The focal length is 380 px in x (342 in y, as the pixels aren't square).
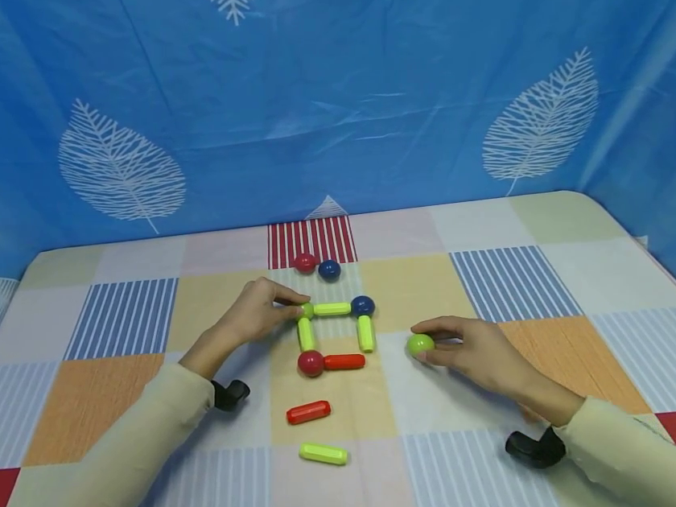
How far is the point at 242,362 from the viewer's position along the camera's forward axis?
19.19 inches

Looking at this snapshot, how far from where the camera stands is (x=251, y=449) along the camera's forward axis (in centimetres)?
42.2

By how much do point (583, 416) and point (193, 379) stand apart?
353mm

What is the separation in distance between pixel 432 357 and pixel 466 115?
38.5 cm

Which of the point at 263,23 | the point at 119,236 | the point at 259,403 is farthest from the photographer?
the point at 119,236

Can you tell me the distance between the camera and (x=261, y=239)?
64.4 centimetres

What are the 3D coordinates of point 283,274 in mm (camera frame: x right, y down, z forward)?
(-88, 37, 595)

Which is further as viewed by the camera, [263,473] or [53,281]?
[53,281]

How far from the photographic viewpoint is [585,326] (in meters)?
0.54

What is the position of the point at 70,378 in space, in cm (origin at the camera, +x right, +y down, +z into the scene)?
(-35.5, 18.5, 46.7)

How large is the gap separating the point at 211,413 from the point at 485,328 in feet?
1.12

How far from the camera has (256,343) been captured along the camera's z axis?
1.668 feet

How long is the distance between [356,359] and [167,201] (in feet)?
1.28

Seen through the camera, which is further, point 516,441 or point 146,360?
point 146,360

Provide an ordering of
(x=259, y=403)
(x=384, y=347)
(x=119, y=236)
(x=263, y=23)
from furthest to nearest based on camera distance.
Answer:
1. (x=119, y=236)
2. (x=384, y=347)
3. (x=259, y=403)
4. (x=263, y=23)

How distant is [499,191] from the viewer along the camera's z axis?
705 millimetres

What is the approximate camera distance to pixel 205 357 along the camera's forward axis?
375 millimetres

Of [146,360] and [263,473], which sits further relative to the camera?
[146,360]

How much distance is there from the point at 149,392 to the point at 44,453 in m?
0.21

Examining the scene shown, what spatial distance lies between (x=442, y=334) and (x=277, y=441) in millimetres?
247

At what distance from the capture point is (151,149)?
489 mm

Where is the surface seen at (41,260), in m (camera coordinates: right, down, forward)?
(-0.500, 0.014, 0.590)

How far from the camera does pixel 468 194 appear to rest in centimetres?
70.1
